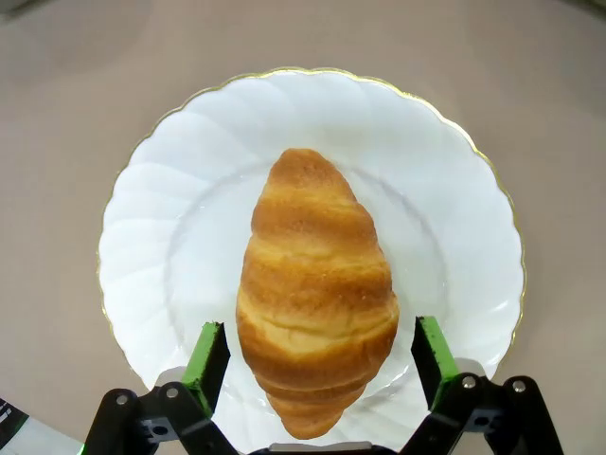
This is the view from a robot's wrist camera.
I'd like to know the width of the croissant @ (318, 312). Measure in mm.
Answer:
66 millimetres
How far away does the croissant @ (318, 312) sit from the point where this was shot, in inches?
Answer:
4.7 inches
